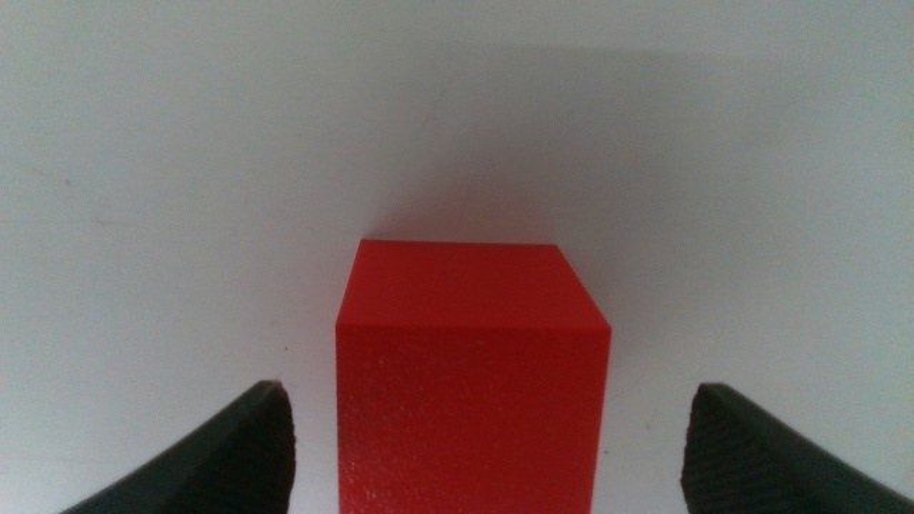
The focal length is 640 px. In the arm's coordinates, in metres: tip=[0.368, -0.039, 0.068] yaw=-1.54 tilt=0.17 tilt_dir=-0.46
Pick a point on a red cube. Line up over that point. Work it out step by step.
Red cube: pixel (471, 386)
Going straight down, the gripper lands at: (487, 434)
Error right in the image ~ -0.003 m
Error up in the image ~ 0.011 m
Image right, in the arm's axes = (cos(yaw), sin(yaw)) = (cos(-1.54), sin(-1.54)) = (0.031, -1.000)
Image up, in the arm's axes = (-sin(yaw), cos(yaw)) = (1.000, 0.031)
Move = error right * image right + error up * image up = -0.003 * (0.031, -1.000) + 0.011 * (1.000, 0.031) = (0.011, 0.003) m
New position = tip + move = (0.368, -0.039) + (0.011, 0.003) = (0.379, -0.036) m
Distance to move = sqrt(0.011**2 + 0.003**2) = 0.011 m
Already lined up (within 0.02 m)? 0.011 < 0.02, so yes
